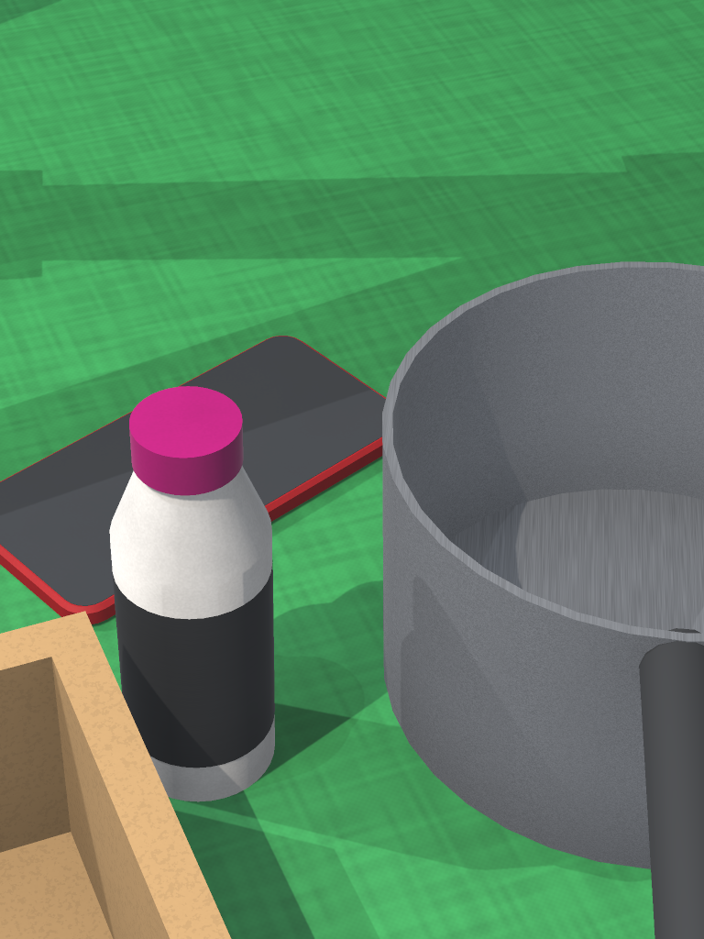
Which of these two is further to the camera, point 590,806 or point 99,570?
point 99,570

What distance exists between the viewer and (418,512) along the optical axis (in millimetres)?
593

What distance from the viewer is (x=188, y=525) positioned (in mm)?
573

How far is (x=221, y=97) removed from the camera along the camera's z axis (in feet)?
3.08

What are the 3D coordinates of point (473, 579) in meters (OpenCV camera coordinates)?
(0.032, 0.029, 0.577)

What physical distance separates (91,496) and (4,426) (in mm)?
59

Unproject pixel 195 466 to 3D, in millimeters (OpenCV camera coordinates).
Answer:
(-41, -1, 562)

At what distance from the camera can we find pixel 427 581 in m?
0.60

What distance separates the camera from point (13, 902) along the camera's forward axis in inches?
23.77

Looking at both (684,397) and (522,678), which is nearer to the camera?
(522,678)

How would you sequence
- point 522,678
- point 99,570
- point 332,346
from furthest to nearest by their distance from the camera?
point 332,346 → point 99,570 → point 522,678

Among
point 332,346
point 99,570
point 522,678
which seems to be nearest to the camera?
point 522,678

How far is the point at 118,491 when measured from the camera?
72.9 cm

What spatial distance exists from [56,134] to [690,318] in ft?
1.10

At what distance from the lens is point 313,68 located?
37.80 inches

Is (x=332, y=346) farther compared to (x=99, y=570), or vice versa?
(x=332, y=346)

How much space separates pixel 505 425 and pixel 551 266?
157mm

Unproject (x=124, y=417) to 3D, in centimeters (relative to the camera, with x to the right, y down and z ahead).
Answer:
(-8.0, -1.8, 75.9)

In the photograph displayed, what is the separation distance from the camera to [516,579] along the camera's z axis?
0.70 m

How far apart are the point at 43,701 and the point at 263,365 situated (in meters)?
0.23

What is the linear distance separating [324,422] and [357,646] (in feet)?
0.34

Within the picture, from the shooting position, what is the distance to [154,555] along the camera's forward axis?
0.58m

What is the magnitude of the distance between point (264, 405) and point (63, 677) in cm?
21.4
